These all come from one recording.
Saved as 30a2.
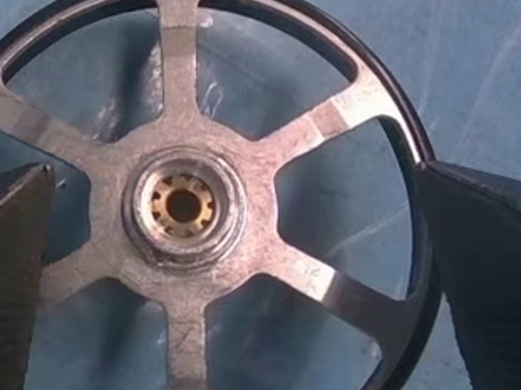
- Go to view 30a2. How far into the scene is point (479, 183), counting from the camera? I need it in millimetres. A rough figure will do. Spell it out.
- ninety-three millimetres
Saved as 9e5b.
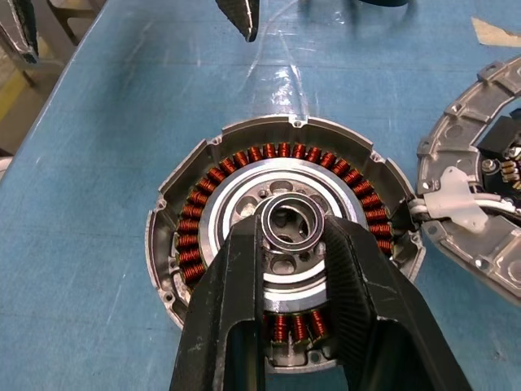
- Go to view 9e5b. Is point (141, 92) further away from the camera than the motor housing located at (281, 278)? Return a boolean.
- true
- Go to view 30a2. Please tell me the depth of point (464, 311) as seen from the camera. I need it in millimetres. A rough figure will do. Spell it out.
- ninety-five millimetres
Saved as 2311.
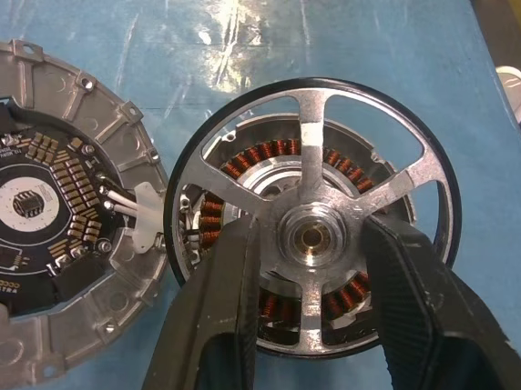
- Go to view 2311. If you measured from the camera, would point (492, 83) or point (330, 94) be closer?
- point (330, 94)
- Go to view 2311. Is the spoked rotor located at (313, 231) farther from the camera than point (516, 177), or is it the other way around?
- point (516, 177)
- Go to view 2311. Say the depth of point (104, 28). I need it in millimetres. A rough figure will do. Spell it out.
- two hundred fourteen millimetres
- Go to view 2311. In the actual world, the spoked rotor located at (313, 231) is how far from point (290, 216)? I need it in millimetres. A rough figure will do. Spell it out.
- seven millimetres
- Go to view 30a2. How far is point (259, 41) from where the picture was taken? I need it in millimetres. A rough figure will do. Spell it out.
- one hundred forty-two millimetres
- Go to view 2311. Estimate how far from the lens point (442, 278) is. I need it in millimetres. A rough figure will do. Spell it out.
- sixty-nine millimetres
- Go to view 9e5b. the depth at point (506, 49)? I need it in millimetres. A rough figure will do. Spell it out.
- two hundred three millimetres
